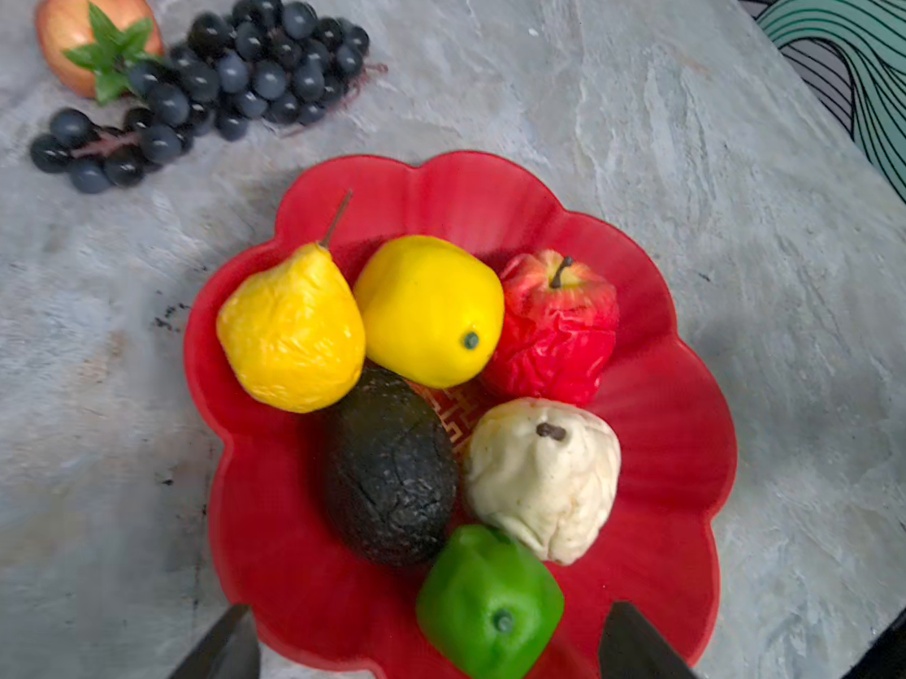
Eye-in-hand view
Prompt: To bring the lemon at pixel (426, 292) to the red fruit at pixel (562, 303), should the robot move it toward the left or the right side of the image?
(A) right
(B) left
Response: (A) right

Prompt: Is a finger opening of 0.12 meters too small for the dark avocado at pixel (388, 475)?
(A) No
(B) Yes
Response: (A) No

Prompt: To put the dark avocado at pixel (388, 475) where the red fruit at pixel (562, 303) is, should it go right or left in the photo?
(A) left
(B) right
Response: (B) right

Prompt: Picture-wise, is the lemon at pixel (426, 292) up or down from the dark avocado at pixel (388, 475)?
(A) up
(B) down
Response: (A) up

